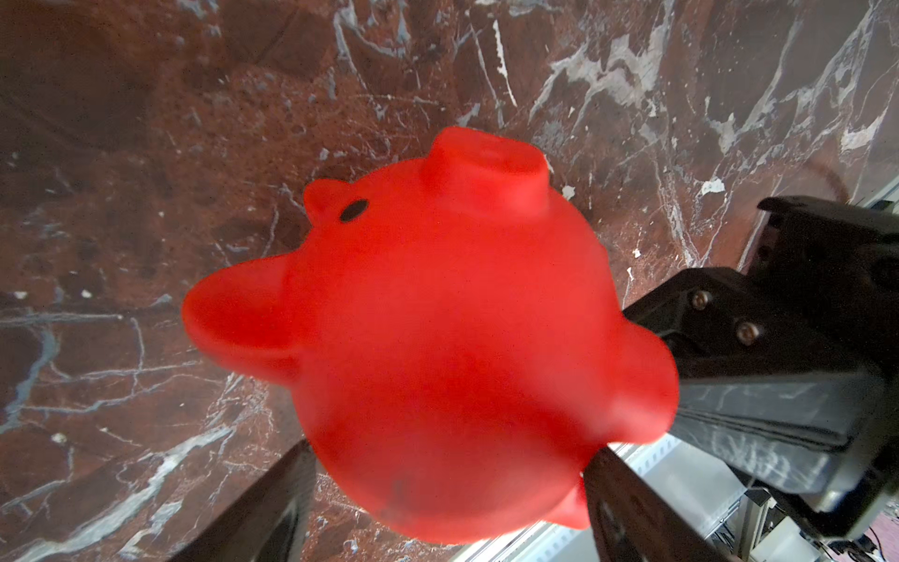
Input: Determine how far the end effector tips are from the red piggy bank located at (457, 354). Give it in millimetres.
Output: ~45 mm
